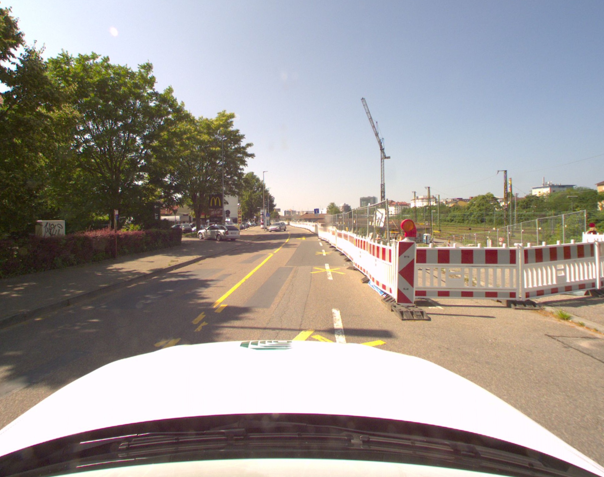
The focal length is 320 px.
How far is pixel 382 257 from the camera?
670cm

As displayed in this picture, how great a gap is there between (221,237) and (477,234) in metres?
27.6

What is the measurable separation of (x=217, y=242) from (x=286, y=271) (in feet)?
53.0

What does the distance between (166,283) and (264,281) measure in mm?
2688

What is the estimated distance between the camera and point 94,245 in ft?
36.4

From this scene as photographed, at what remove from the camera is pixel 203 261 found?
13489 millimetres

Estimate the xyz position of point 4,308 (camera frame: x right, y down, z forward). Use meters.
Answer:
(-5.49, 1.28, 5.28)

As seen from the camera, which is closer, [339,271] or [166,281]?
[166,281]

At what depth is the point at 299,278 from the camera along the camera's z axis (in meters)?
8.77

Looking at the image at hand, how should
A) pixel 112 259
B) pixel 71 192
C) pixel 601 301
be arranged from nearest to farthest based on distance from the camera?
1. pixel 601 301
2. pixel 112 259
3. pixel 71 192

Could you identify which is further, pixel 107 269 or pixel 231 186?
pixel 231 186

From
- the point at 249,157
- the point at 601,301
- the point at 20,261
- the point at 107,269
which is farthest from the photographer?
the point at 249,157

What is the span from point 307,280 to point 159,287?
12.4ft

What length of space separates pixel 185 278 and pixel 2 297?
13.7 feet

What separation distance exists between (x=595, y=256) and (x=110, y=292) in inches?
412

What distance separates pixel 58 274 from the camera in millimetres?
8706

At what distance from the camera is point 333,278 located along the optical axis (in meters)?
8.66

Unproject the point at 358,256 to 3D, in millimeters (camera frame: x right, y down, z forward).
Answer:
(1583, 506, 9719)

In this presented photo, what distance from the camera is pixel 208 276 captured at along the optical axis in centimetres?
919

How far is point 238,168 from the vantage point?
3344 centimetres

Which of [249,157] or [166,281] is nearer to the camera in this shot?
[166,281]

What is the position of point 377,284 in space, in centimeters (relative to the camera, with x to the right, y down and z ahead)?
(155, 95, 716)

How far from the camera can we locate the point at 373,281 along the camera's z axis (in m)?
7.44
